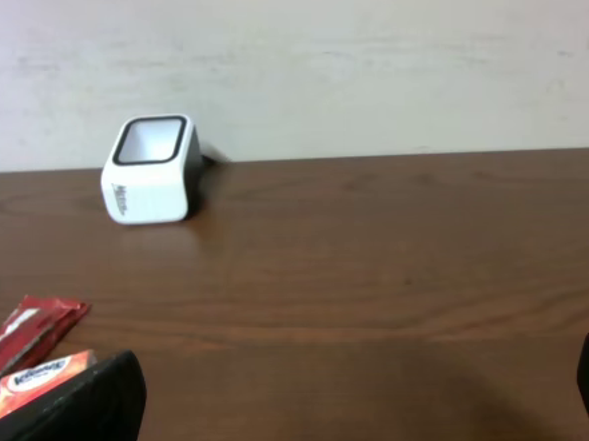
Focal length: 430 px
- Lateral alignment with the small orange rectangular tissue pack: which direction should the gripper move?
= left
- Would moving the gripper ahead by 3 in leave its fingertips short of the small orange rectangular tissue pack?
= yep
